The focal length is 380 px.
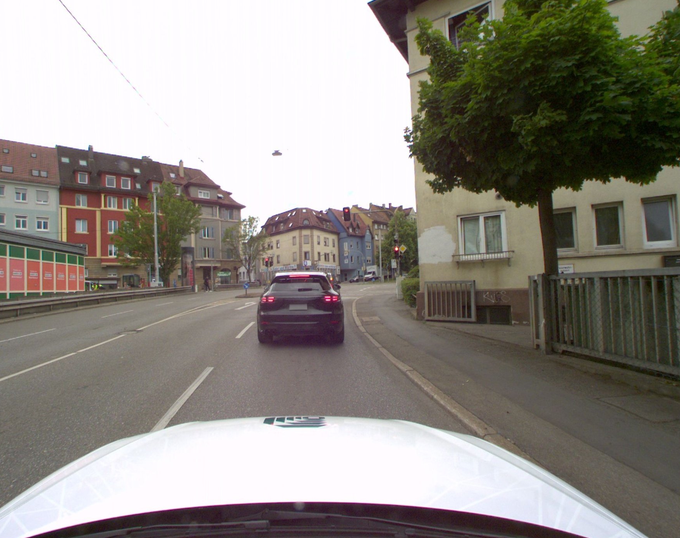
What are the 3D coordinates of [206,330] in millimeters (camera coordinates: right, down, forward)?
(-3918, 1747, 10365)

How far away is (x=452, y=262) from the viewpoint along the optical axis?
11.3 m

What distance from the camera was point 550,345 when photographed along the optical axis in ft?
20.2

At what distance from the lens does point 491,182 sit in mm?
6398

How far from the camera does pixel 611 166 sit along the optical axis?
230 inches

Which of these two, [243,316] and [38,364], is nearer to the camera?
[38,364]

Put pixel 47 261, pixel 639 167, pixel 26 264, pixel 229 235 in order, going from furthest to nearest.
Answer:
pixel 229 235 → pixel 47 261 → pixel 26 264 → pixel 639 167

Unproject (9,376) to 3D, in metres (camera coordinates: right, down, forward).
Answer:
(-5.32, 1.70, 5.32)

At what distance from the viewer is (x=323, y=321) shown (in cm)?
790

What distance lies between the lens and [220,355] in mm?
7060

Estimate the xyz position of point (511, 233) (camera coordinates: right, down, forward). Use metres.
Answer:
(4.40, -0.91, 10.67)

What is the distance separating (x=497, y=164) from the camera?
5931mm

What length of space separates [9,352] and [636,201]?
14.6 meters

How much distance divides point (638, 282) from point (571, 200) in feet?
19.5

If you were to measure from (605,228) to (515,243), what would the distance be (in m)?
2.05

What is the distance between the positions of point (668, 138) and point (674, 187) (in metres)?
5.21

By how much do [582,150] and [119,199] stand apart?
55.6 meters

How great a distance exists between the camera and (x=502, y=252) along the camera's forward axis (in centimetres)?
1059

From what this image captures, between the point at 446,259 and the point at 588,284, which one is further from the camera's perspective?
the point at 446,259

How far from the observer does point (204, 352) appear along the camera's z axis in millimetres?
7243

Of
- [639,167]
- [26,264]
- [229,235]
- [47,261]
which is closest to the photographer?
[639,167]

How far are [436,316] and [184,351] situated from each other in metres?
7.08

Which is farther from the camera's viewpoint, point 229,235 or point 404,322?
point 229,235
